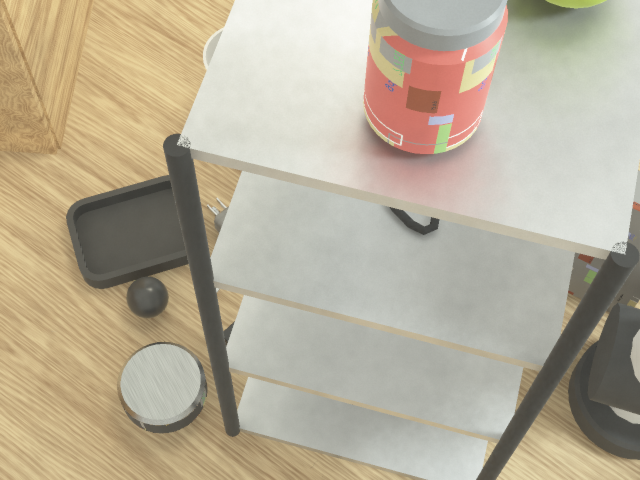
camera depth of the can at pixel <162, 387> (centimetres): 98.9
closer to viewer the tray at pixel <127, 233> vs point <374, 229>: point <374, 229>
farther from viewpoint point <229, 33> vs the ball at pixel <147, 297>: ball at pixel <147, 297>
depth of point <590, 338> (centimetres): 105.7
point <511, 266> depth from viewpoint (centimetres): 71.0
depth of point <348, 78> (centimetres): 57.6
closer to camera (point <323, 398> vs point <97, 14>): point <323, 398>
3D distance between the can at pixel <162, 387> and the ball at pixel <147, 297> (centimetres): 9.5
